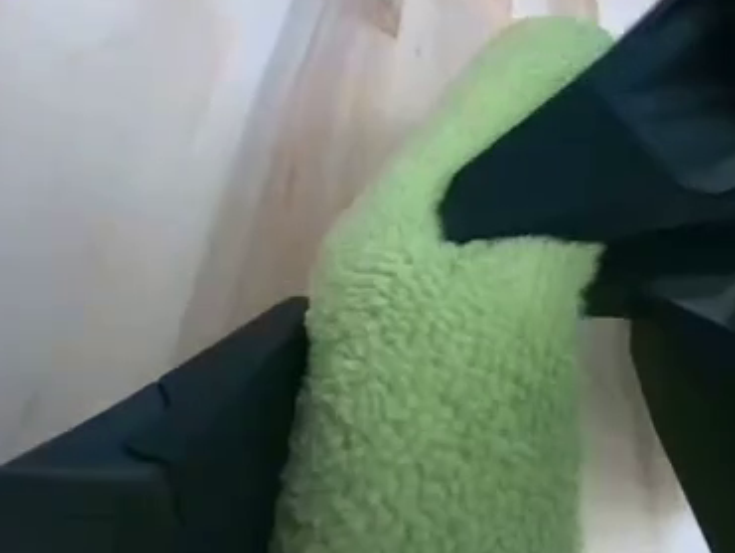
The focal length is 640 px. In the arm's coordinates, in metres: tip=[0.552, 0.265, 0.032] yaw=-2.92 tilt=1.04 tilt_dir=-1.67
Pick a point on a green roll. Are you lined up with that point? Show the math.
Green roll: pixel (416, 436)
Where the gripper would land if lowered straight down: (490, 327)
Error right in the image ≈ -0.017 m
Error up in the image ≈ -0.022 m
Image right, in the arm's axes = (cos(yaw), sin(yaw)) = (cos(-2.92), sin(-2.92)) = (-0.976, -0.220)
Image up, in the arm's axes = (-sin(yaw), cos(yaw)) = (0.220, -0.976)
Move = error right × image right + error up × image up = -0.017 × (-0.976, -0.220) + (-0.022) × (0.220, -0.976) = (0.012, 0.025) m
Goal = tip + move = (0.552, 0.265) + (0.012, 0.025) = (0.564, 0.290) m
Distance to move = √(0.012² + 0.025²) = 0.028 m
Lined up (within 0.02 m)? 0.028 ≥ 0.02, so no
